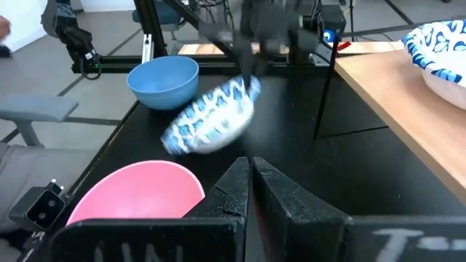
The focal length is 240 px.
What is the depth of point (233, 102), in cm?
37.3
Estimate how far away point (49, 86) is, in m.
2.585
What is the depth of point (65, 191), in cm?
37.4
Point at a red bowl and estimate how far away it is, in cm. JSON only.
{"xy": [151, 189], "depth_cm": 31.7}
